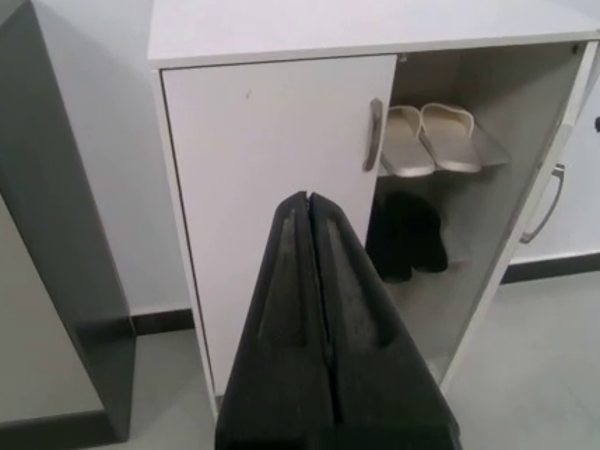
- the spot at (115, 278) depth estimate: 90.4 cm.
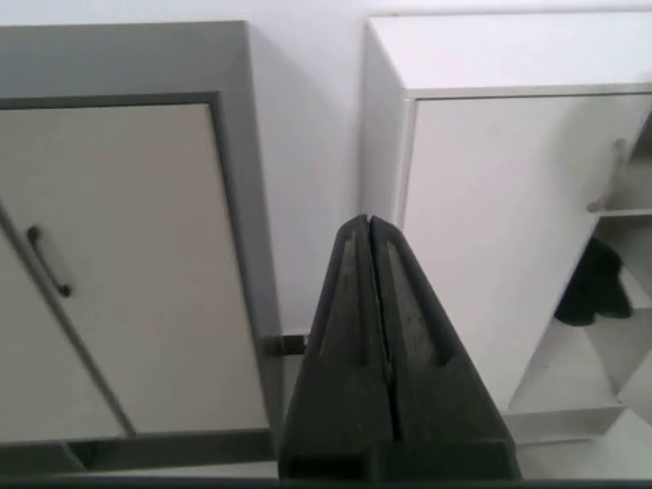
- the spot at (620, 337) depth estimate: 81.5 cm.
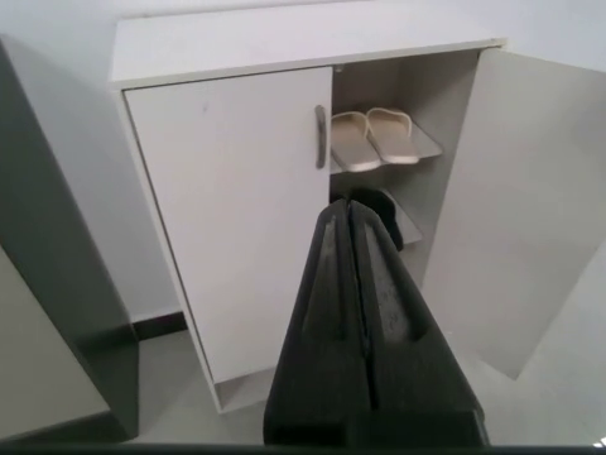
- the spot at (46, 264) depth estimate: 62.3 cm.
